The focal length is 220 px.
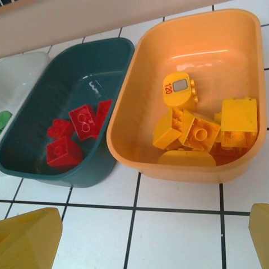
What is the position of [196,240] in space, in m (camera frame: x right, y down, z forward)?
(0.062, 0.108, 0.219)

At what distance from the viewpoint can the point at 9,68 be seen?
1.573ft

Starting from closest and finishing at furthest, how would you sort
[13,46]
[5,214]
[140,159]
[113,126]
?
[113,126] → [140,159] → [5,214] → [13,46]

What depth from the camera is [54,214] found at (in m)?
0.09

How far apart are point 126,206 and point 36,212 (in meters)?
0.19

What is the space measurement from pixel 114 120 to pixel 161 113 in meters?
0.09

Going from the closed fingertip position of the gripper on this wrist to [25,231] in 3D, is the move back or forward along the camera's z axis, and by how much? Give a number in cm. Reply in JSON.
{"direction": "back", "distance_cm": 2.1}

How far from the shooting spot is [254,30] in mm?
265

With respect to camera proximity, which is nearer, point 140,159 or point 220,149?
point 220,149

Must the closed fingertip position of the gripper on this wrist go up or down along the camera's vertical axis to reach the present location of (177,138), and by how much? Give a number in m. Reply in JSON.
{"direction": "up", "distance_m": 0.031}

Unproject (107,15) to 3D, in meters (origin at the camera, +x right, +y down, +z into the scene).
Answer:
(-0.059, -0.264, 0.496)

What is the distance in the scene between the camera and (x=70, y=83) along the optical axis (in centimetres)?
42.3

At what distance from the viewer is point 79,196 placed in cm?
30.2

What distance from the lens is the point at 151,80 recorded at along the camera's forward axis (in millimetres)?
351

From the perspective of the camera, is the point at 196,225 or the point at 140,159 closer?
the point at 196,225

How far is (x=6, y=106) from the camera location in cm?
48.6

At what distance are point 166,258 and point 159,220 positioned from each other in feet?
0.13

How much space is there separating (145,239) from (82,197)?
106 millimetres

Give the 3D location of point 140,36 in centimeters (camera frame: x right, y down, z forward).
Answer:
(1.2, -20.1, 45.5)

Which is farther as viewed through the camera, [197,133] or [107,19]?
[107,19]

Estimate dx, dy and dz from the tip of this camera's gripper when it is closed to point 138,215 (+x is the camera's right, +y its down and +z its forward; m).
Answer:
(-0.003, 0.059, 0.164)

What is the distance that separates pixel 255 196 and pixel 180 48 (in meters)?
0.25

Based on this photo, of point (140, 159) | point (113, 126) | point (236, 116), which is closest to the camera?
point (236, 116)

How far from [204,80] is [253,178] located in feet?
0.53

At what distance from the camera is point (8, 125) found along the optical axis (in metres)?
0.34

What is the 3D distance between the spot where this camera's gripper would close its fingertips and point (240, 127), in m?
0.14

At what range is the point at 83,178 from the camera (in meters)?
0.26
